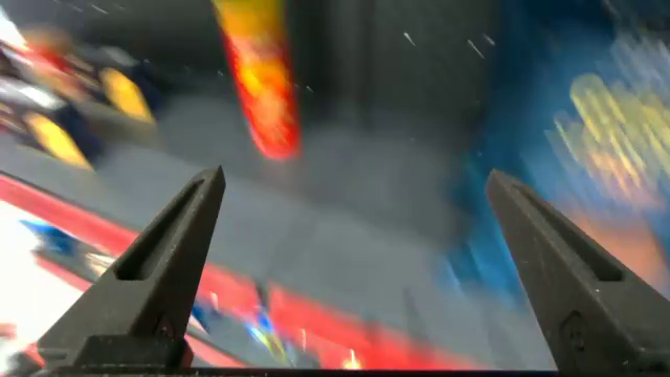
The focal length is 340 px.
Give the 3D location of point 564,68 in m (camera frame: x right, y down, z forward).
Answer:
(0.160, -0.084, 0.242)

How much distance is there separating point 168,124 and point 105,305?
22.63 inches

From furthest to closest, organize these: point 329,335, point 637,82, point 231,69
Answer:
point 231,69
point 329,335
point 637,82

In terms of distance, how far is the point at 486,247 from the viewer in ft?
1.000

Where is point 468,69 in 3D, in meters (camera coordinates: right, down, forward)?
(0.156, -0.141, 0.412)

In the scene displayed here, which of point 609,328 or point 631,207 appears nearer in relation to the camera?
point 609,328

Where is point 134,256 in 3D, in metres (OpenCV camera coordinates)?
(-0.048, 0.016, 0.081)

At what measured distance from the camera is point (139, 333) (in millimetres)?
66

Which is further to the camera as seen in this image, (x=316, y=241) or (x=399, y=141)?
(x=399, y=141)

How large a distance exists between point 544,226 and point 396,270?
0.884ft

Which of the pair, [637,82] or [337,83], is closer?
[637,82]

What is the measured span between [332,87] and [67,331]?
1.580 ft

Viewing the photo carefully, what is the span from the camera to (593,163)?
0.832 feet

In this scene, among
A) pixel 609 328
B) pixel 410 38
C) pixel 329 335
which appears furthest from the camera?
pixel 410 38

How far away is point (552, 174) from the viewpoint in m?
0.267

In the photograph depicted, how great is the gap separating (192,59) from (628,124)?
23.99 inches

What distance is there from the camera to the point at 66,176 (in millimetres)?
494

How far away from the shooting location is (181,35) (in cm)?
57.3

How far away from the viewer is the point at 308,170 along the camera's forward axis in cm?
46.2

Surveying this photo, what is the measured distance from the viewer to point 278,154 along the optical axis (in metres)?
0.491

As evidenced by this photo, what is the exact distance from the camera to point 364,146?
486 millimetres

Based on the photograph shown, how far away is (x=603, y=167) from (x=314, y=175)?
30.2 cm

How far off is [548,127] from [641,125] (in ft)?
0.178
